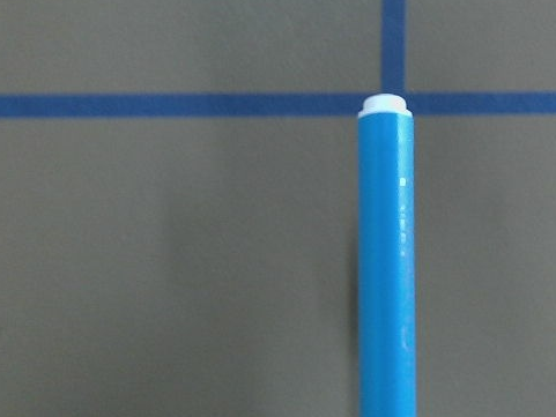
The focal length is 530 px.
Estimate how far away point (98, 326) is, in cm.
21.7
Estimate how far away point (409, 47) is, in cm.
22.5
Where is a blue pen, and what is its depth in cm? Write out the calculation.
Location: (384, 119)
Opposite edges: (358, 289), (412, 288)
Apparent size = sqrt((412 - 358)^2 + (289 - 288)^2) = 54 px
Real size: about 1.5 cm
Distance = focal length * real size / apparent size = 530 * 1.5 / 54 = 14.7 cm
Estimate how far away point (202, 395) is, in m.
0.22
